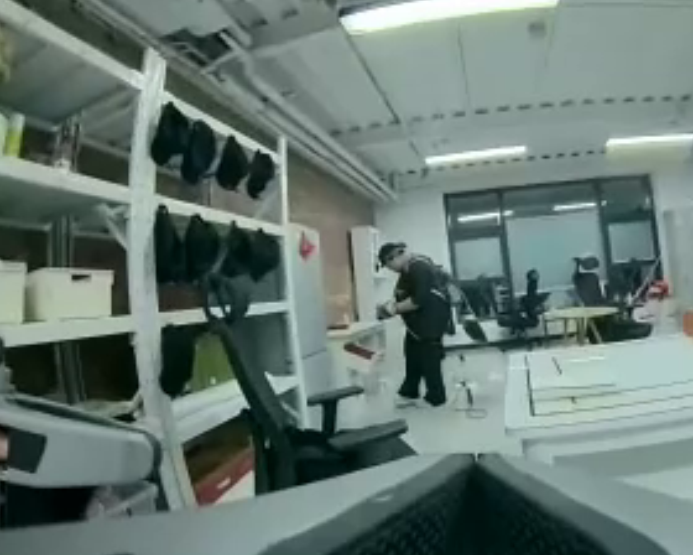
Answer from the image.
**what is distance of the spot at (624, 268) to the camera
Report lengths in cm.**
397.6 cm

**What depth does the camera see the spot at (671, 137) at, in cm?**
304.0 cm

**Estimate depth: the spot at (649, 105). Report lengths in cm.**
296.3 cm

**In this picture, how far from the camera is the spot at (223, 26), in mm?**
1981 mm

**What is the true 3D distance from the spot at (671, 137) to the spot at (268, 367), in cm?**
474.7 cm

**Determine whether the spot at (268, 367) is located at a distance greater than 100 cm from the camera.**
yes

